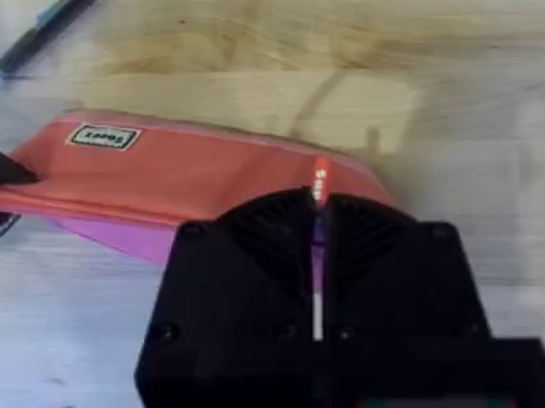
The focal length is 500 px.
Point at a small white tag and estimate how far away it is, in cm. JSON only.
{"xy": [103, 136], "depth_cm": 28.0}
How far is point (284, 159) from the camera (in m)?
0.25
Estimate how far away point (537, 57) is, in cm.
29.9
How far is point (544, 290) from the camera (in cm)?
30.8
